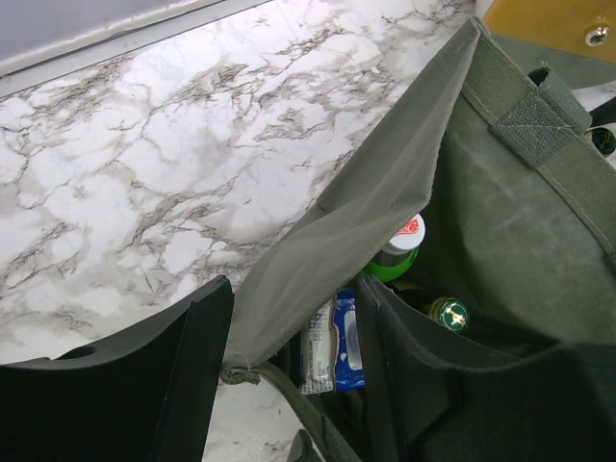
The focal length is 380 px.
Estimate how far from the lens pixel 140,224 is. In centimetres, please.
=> about 42.7 cm
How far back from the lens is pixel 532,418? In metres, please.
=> about 0.040 m
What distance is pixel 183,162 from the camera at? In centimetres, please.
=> about 44.6 cm
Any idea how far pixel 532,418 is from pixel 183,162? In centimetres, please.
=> about 45.5 cm
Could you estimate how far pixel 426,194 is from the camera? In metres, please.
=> about 0.157 m
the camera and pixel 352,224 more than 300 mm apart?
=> no
